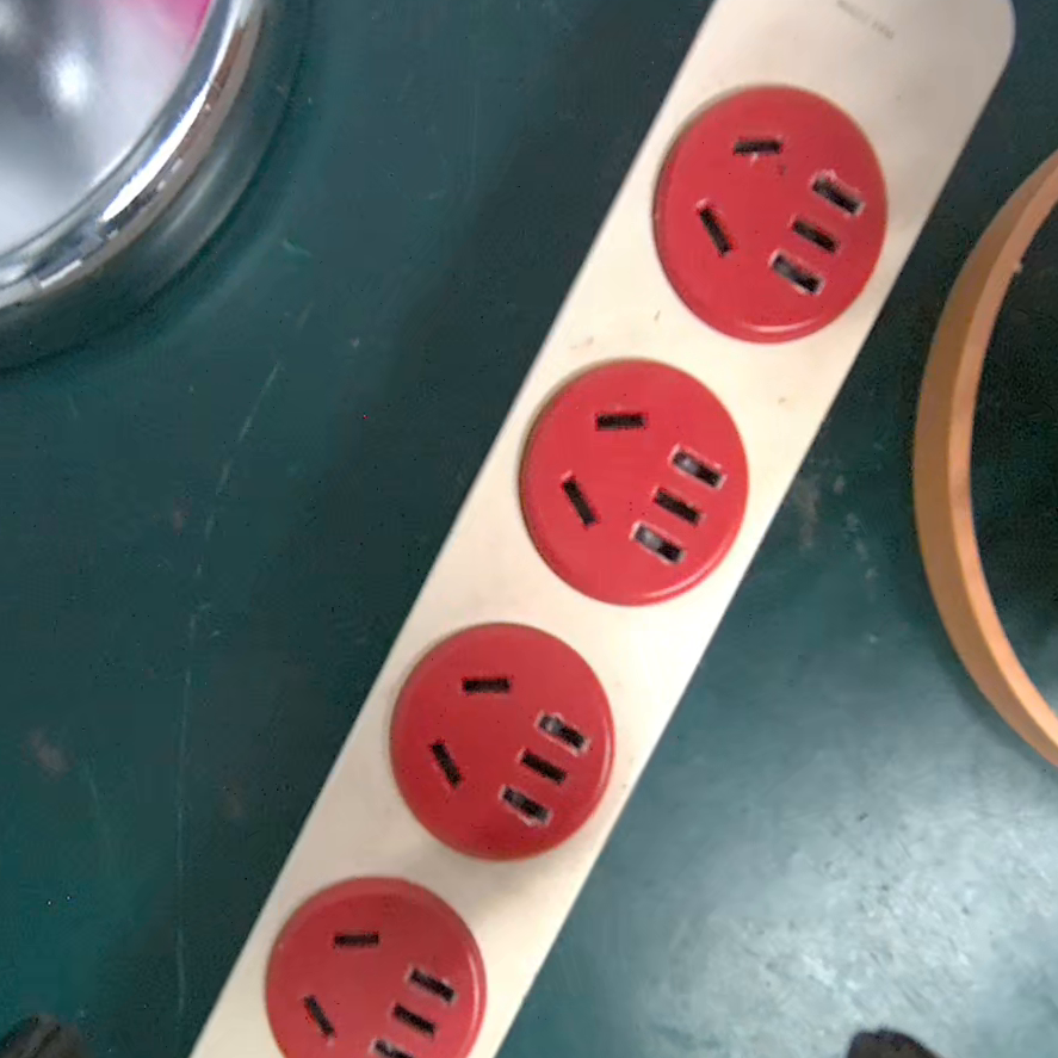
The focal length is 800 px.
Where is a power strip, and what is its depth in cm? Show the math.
Pixel: (575, 611)
Edges: (429, 573), (679, 700)
Apparent size = √((679 - 429)² + (700 - 573)²) = 280 px
Physical size ≈ 4.6 cm
Depth = focal length · physical size / apparent size = 800 · 4.6 / 280 = 13.1 cm
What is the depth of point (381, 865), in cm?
13.2
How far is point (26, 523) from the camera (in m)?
0.156
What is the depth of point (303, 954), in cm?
13.1
